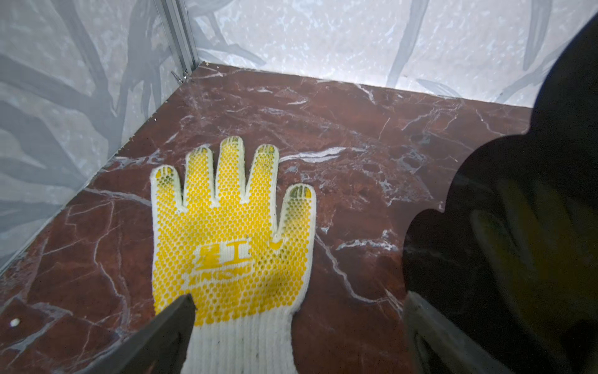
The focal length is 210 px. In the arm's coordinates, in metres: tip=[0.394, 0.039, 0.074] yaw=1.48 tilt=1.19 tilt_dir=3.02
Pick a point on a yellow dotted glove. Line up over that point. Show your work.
Yellow dotted glove: pixel (227, 257)
Spot straight below the gripper: (291, 329)
Offset right in the picture ≈ -0.051 m
Offset up in the picture ≈ 0.044 m
Picture right, in the arm's axes = (cos(yaw), sin(yaw)) = (cos(1.48), sin(1.48)) = (0.091, 0.996)
Picture up, in the arm's axes = (-sin(yaw), cos(yaw)) = (-0.996, 0.091)
Move = offset right × picture right + offset up × picture up = -0.051 × (0.091, 0.996) + 0.044 × (-0.996, 0.091) = (-0.048, -0.047) m
Goal = tip + move = (0.394, 0.039) + (-0.048, -0.047) = (0.346, -0.008) m
Distance to move = √((-0.048)² + (-0.047)²) = 0.067 m
Lined up to begin with (within 0.02 m)? 0.067 ≥ 0.02, so no
